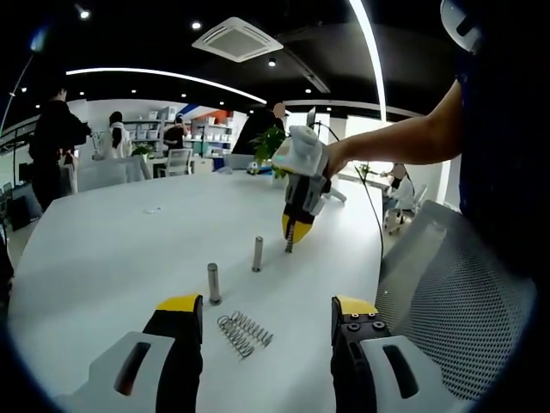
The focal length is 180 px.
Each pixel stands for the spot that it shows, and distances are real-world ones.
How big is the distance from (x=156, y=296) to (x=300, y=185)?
0.970 feet

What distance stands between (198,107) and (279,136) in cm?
540.7

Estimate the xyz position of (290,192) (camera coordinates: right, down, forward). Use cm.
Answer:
(3.5, -4.2, 34.3)

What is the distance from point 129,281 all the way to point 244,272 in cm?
19.0

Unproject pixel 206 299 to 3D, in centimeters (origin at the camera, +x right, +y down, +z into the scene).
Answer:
(-8.6, 11.2, 20.9)

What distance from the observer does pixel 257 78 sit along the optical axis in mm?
3759

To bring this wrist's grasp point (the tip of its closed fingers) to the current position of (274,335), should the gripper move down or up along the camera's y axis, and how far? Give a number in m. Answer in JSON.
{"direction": "down", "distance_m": 0.077}

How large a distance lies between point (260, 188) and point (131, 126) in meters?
4.920

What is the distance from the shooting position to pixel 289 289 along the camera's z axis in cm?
25.1

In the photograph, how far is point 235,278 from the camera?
0.262 meters

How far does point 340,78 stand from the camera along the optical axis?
10.529 feet

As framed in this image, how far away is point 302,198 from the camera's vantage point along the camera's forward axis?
33.1cm

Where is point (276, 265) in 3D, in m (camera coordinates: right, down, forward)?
(0.007, 0.089, 0.309)

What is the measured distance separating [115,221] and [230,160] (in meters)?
1.254

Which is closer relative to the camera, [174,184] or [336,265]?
[336,265]

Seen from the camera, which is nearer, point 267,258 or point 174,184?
point 267,258

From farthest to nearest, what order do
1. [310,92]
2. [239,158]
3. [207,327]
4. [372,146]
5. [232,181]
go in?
1. [310,92]
2. [239,158]
3. [232,181]
4. [372,146]
5. [207,327]

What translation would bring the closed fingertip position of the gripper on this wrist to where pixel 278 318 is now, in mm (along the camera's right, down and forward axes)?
(3, 69, 81)

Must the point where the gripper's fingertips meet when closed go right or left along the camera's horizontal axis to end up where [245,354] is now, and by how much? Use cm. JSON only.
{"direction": "left", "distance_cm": 3.1}

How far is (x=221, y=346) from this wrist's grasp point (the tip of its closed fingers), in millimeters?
102

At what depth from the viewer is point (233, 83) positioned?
3994 mm

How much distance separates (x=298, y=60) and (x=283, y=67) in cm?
50.7

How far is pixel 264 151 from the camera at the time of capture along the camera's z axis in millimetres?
900

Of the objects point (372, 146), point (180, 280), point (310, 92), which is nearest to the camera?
point (180, 280)

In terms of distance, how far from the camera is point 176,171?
110.15 inches

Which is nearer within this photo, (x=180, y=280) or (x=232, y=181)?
(x=180, y=280)

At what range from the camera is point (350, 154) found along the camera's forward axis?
305 millimetres
